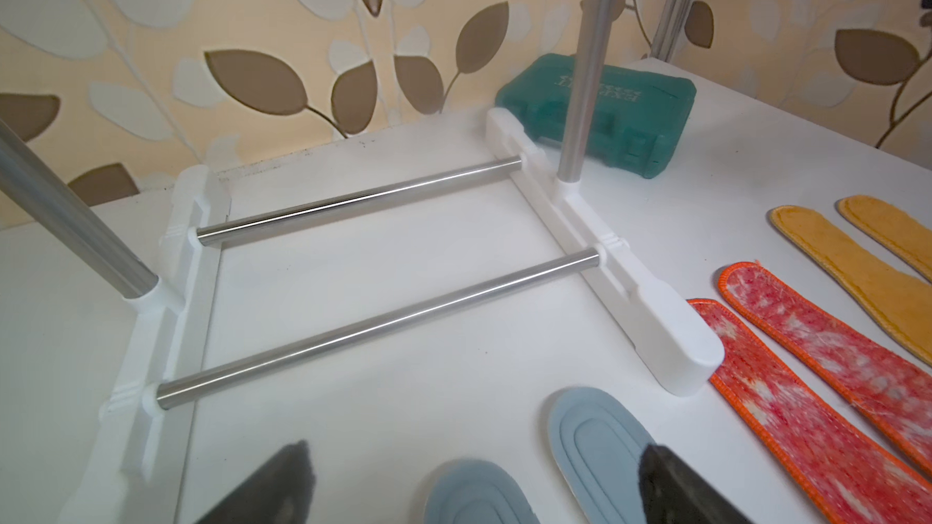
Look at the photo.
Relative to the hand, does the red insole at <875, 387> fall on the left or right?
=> right
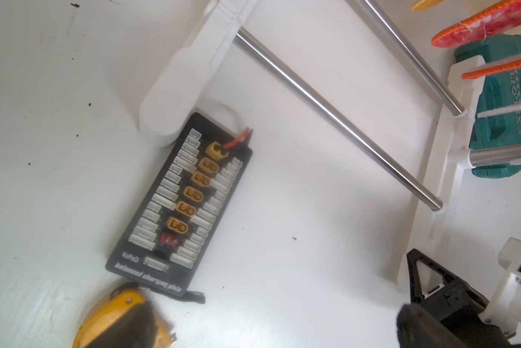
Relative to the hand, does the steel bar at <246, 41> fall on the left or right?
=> left
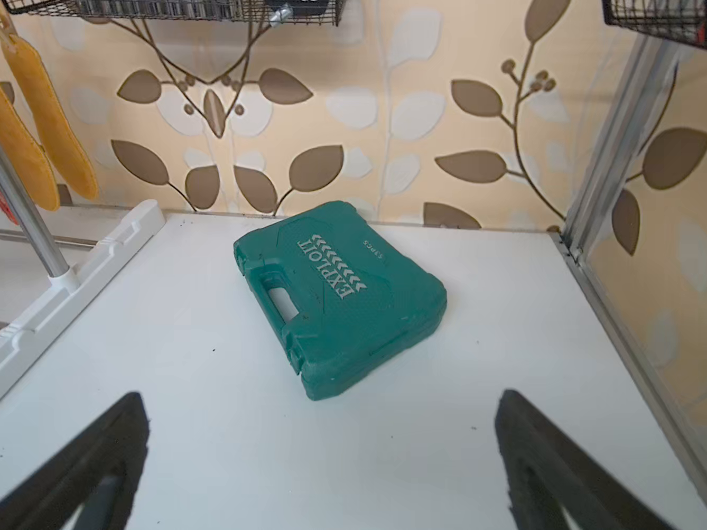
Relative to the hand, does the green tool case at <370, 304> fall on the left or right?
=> right
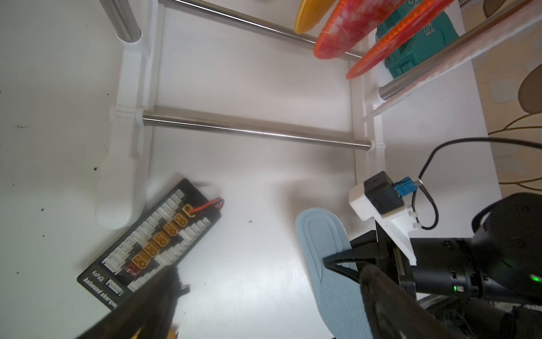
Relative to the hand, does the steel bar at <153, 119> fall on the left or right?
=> left
